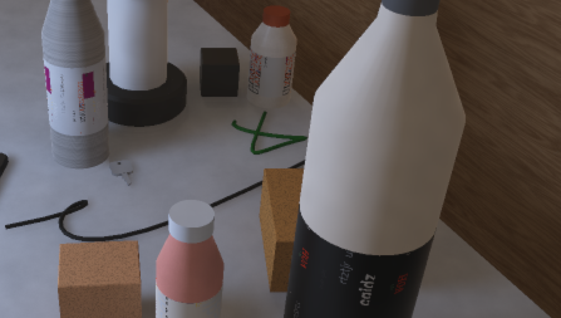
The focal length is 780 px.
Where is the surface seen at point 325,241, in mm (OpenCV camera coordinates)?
(28, 51, 484)

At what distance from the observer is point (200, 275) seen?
1.681 feet

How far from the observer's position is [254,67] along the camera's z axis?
0.905 m

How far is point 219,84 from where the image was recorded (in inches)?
36.48

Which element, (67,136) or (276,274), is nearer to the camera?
(276,274)

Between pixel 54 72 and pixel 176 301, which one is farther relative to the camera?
pixel 54 72

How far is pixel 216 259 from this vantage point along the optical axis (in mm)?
521

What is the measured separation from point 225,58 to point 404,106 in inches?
20.42

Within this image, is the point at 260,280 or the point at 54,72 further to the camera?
the point at 54,72

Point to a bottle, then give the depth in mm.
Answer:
[271,59], 889 mm

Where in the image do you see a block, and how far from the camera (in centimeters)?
(219, 72), 91.7 centimeters

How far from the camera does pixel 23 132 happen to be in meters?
0.834

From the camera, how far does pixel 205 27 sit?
109.9cm

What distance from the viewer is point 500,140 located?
1114 mm

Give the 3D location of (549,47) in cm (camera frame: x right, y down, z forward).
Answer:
(32.9, -13.7, 101.0)

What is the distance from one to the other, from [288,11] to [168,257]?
17.49 inches

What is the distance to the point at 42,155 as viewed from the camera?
2.628 feet

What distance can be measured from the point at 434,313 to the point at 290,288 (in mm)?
178

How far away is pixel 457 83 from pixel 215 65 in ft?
1.362
